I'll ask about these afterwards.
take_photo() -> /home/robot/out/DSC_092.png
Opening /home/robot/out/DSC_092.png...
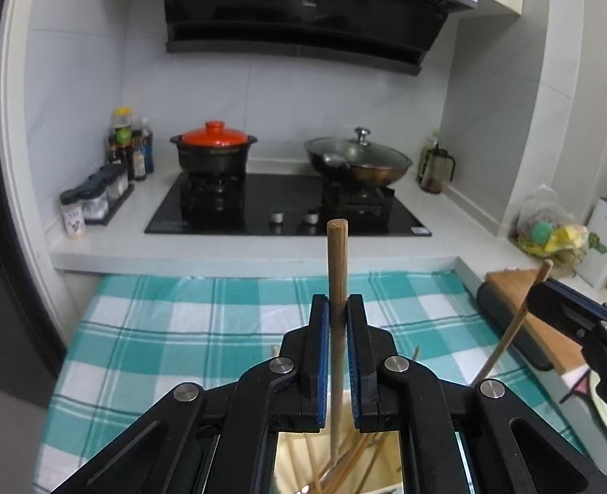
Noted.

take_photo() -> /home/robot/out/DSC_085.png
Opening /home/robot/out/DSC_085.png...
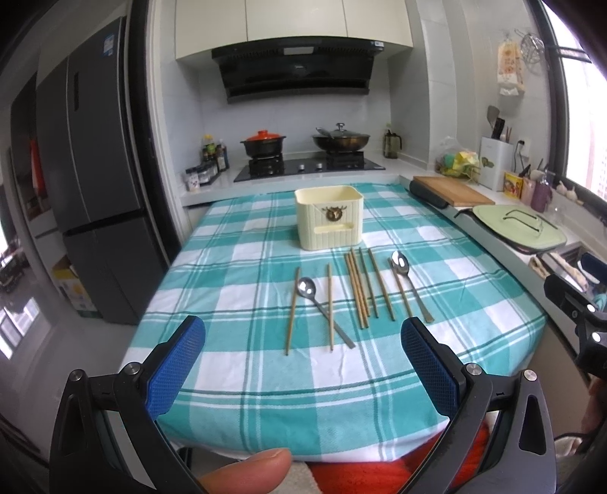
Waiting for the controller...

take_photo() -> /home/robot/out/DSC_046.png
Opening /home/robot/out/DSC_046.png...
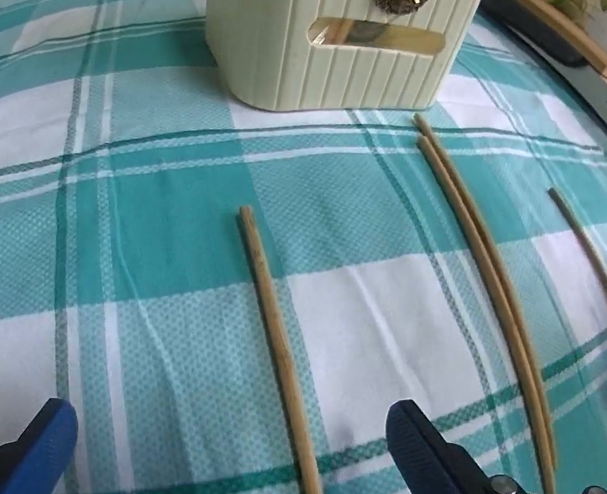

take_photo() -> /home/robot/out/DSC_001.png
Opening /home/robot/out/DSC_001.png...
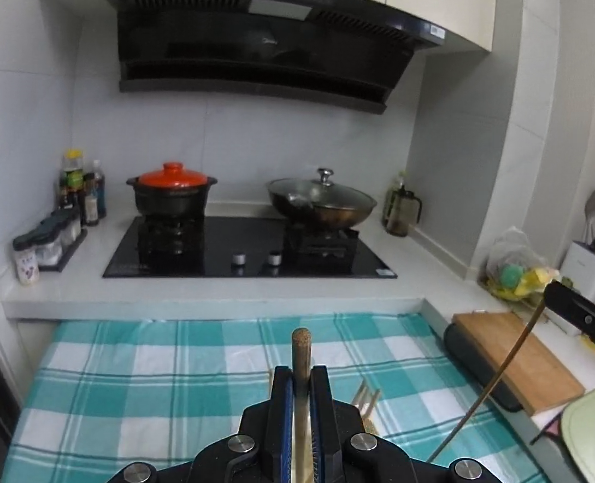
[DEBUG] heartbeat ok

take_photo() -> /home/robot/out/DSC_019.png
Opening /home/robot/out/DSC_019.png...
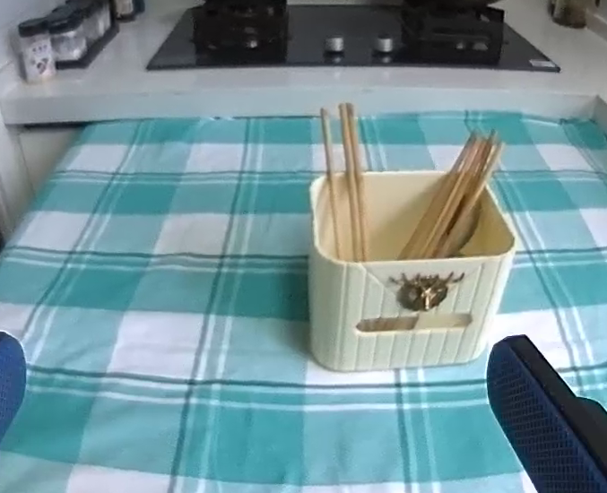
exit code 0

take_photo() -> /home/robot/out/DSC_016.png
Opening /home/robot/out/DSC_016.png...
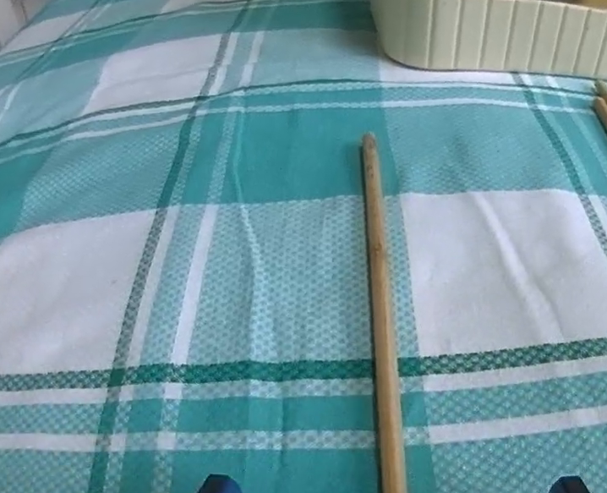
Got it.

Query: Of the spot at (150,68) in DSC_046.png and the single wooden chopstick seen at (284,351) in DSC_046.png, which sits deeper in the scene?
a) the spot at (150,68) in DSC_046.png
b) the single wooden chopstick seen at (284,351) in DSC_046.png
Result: a)
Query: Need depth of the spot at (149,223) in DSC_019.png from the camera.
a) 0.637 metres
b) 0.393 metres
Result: a)
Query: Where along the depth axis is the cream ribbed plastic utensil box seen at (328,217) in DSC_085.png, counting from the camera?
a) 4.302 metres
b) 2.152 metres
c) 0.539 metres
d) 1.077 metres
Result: c)
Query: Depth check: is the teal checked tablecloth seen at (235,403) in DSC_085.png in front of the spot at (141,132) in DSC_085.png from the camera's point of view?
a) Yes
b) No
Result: a)
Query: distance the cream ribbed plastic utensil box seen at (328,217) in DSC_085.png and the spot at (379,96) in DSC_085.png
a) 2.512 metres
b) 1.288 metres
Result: b)
